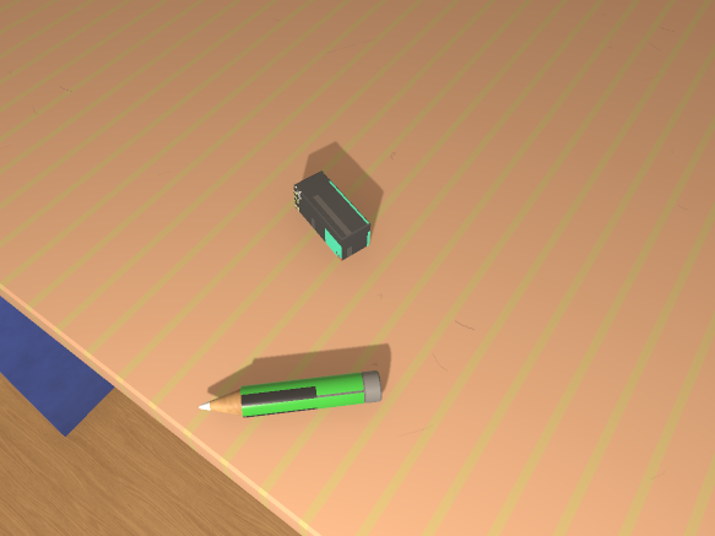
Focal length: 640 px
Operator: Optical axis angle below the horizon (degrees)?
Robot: 56°
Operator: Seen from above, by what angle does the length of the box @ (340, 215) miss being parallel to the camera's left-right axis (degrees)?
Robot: 54°
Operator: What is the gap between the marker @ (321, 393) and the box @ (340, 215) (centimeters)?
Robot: 8.3 cm
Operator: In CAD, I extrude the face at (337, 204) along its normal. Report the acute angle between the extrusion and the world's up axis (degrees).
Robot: 0°
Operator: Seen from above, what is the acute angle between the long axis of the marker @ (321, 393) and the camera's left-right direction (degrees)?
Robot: 8°
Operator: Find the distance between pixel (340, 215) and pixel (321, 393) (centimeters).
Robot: 11.8 cm
